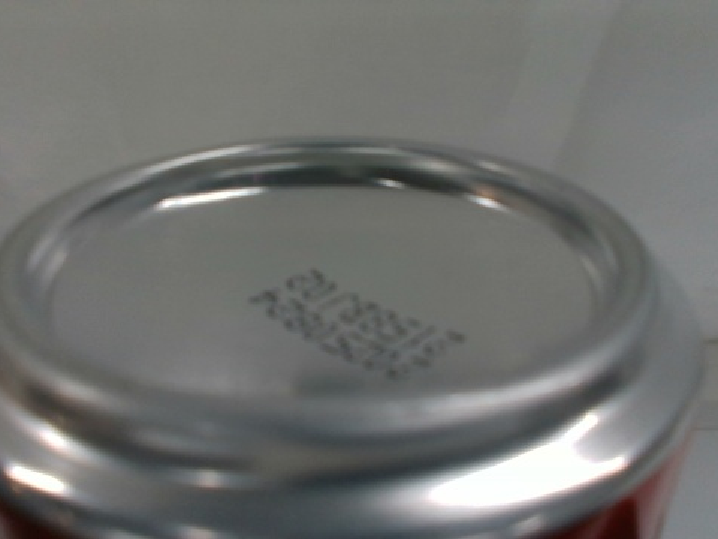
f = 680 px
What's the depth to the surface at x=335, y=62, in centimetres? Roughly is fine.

24 centimetres.

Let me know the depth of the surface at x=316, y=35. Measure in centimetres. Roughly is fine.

23 centimetres.

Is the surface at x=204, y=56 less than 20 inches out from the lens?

Yes.

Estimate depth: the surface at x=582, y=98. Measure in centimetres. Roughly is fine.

25 centimetres.

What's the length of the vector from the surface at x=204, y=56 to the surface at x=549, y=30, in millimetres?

120 millimetres.

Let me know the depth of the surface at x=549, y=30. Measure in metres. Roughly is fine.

0.22 metres.

